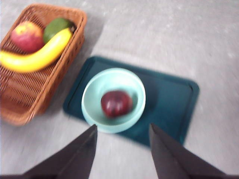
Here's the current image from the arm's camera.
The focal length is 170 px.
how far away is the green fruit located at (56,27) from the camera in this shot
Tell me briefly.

Looking through the camera, the green fruit located at (56,27) is about 15.6 in away.

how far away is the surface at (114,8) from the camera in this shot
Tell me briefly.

Looking through the camera, the surface at (114,8) is about 18.5 in away.

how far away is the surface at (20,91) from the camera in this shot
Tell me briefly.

Looking through the camera, the surface at (20,91) is about 16.4 in away.

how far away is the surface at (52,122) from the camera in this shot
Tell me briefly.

Looking through the camera, the surface at (52,122) is about 15.0 in away.

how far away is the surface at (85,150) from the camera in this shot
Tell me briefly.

Looking through the camera, the surface at (85,150) is about 3.7 in away.

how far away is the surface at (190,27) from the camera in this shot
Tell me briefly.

Looking through the camera, the surface at (190,27) is about 15.8 in away.

